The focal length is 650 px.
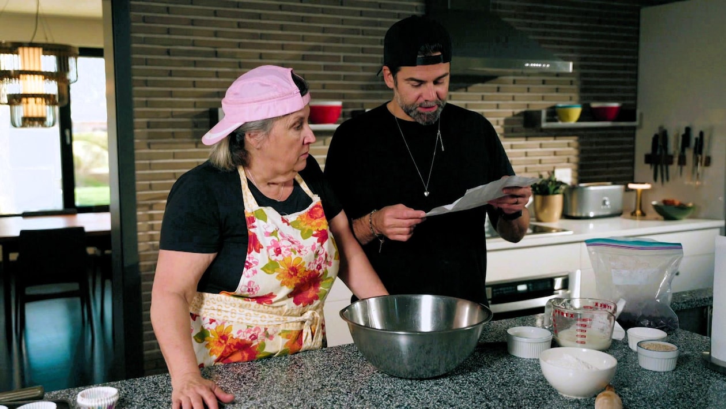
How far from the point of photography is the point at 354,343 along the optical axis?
160 centimetres

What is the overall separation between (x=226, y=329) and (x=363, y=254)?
1.54ft

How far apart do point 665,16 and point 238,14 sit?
291 cm

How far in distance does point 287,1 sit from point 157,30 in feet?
2.40

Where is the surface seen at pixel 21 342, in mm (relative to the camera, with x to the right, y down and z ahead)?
(-2442, 988, 4672)

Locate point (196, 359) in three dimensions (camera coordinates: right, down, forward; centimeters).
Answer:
(-37, 35, 147)

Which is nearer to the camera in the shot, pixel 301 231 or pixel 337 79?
pixel 301 231

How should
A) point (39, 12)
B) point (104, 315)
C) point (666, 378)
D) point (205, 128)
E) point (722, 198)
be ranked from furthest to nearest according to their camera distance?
point (39, 12), point (104, 315), point (722, 198), point (205, 128), point (666, 378)

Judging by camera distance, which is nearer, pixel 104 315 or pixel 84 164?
pixel 104 315

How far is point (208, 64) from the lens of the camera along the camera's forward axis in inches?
135

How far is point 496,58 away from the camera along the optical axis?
3436 mm

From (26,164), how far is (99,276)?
5.36ft

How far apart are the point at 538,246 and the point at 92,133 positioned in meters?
5.75

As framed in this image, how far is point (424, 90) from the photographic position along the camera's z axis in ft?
6.61

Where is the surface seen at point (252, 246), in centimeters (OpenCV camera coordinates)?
(-28, 11, 164)

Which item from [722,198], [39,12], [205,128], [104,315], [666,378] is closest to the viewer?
[666,378]

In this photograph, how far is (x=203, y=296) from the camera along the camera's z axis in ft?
5.35

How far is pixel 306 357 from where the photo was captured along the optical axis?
162 centimetres

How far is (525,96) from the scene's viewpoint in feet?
14.2

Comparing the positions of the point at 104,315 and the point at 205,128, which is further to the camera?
the point at 104,315

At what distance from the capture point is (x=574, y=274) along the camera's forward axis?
3.68 metres

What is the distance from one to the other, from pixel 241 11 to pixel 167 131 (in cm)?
76

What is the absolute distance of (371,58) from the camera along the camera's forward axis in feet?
12.6
